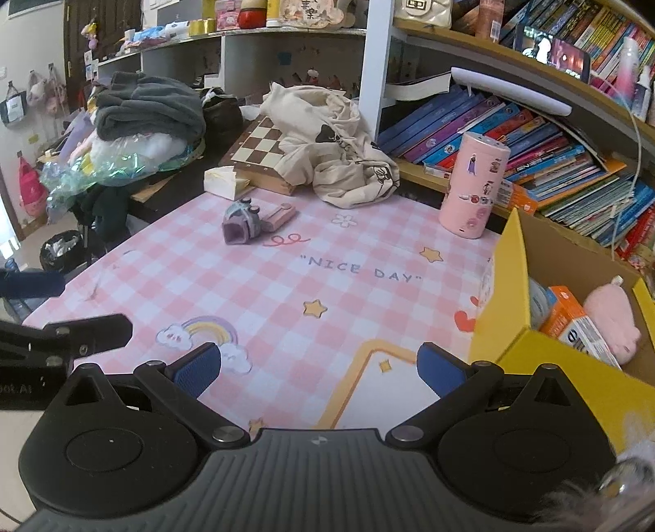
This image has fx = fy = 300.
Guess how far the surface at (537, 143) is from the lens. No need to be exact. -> roughly 17 inches
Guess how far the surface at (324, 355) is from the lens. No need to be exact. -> roughly 11 inches
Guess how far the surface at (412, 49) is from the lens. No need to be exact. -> roughly 23 inches
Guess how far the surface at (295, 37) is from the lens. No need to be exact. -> roughly 28 inches
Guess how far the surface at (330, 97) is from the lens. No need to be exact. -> roughly 20 inches
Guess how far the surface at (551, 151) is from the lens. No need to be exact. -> roughly 17 inches
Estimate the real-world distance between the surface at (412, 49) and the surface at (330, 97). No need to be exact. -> roughly 13 inches
